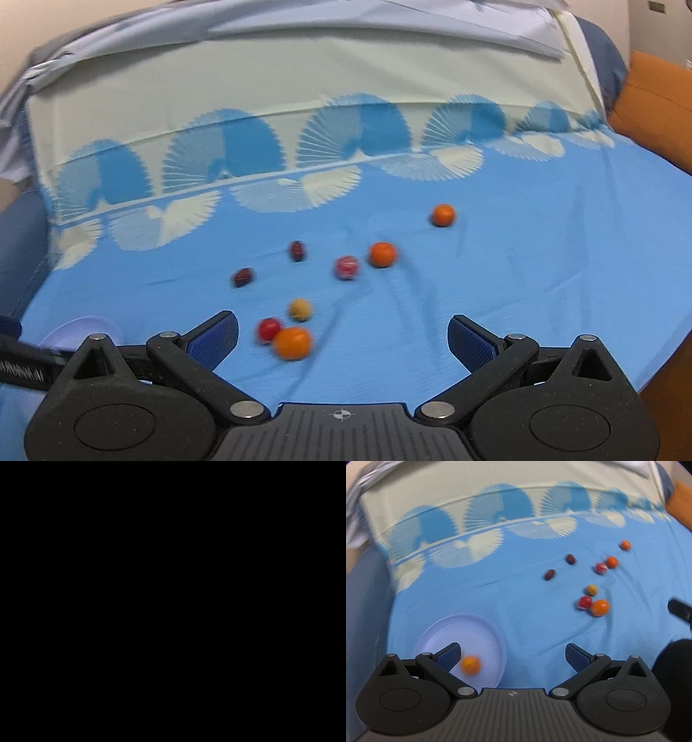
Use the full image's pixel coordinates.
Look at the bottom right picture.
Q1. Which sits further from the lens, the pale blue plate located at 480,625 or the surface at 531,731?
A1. The pale blue plate located at 480,625.

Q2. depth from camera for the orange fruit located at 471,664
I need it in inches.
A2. 10 in.

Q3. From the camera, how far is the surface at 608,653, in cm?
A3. 26 cm.

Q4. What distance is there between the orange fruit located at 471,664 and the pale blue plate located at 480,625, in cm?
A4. 9 cm.

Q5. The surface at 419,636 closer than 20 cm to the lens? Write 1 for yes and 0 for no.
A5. 0

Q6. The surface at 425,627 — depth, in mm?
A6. 351 mm.

